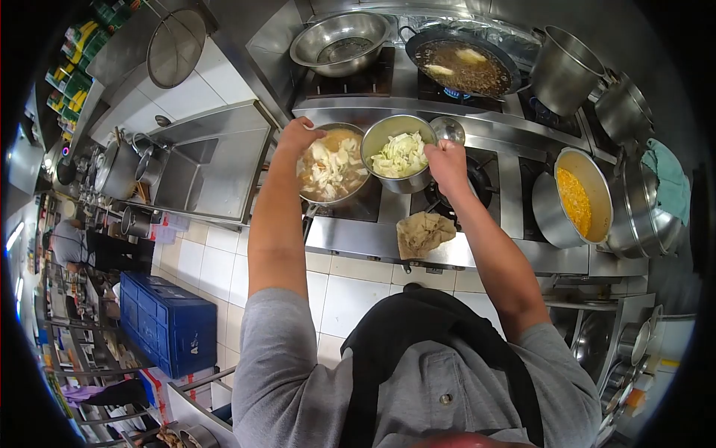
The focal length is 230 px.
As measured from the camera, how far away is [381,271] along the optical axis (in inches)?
55.39

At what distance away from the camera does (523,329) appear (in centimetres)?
23.2

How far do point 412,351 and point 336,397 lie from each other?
13.1cm

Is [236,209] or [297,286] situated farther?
[236,209]

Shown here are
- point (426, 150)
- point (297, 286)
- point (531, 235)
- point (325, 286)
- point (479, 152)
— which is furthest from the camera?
point (325, 286)

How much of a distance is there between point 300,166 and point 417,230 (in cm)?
43.1

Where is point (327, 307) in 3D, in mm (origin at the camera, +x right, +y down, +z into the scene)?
(-198, 558, 1393)

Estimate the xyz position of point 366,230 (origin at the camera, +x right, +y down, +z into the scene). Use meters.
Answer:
(0.028, 0.035, 0.809)

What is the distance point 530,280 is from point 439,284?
1119 millimetres

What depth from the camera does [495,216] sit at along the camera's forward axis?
645 mm

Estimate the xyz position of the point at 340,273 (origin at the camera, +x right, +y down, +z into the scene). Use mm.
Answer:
(-115, 336, 1454)

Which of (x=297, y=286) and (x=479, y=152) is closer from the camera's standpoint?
(x=297, y=286)

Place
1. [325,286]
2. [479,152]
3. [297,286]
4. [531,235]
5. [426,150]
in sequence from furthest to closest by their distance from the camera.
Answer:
[325,286] → [479,152] → [531,235] → [426,150] → [297,286]

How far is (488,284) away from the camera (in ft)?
1.10

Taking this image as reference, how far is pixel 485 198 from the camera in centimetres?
67.2

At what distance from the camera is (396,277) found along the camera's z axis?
1399 mm

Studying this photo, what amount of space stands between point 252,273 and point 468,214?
33.8 centimetres

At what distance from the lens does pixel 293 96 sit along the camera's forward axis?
755mm

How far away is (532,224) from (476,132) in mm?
382

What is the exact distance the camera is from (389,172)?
1.586 ft

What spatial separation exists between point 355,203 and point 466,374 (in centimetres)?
58.7

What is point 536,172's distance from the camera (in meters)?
0.61

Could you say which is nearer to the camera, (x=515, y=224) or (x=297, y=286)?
(x=297, y=286)
